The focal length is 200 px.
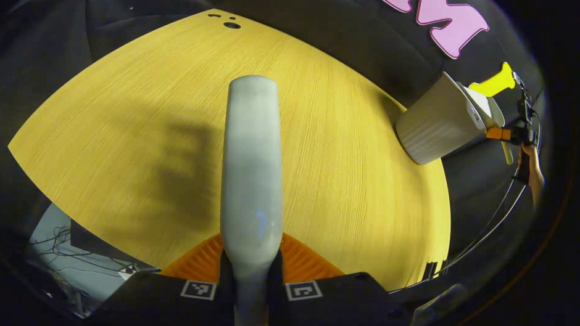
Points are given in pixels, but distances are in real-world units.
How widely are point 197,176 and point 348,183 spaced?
212 mm

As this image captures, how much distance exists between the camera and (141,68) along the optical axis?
20.5 centimetres

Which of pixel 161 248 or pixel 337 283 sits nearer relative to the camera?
pixel 337 283

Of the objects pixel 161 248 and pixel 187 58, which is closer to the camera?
pixel 161 248

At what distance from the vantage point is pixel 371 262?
0.25 m

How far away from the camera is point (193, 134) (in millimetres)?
209

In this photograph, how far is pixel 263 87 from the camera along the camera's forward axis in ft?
0.42

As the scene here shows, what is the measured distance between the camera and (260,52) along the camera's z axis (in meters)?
0.36

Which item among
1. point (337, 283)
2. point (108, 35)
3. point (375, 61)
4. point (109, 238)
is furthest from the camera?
point (375, 61)

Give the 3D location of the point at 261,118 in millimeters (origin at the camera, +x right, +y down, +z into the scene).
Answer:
(-18, -32, 121)

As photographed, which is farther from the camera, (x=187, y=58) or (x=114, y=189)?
(x=187, y=58)

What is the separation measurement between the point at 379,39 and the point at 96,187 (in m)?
0.64

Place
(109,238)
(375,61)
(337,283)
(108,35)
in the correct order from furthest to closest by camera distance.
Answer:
1. (375,61)
2. (108,35)
3. (109,238)
4. (337,283)

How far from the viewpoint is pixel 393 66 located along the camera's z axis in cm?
45.0

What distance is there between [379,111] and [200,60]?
0.45 meters

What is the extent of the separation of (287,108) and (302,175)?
12.7 cm

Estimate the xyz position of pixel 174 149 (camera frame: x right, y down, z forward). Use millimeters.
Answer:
(-126, -15, 191)

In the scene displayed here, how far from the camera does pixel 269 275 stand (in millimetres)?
97

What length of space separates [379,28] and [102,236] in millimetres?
658

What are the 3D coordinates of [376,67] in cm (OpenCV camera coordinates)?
(27.1, -30.0, 47.7)

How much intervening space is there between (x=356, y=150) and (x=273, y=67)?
0.24 m

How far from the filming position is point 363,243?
25.8 cm

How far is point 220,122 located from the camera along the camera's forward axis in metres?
0.23
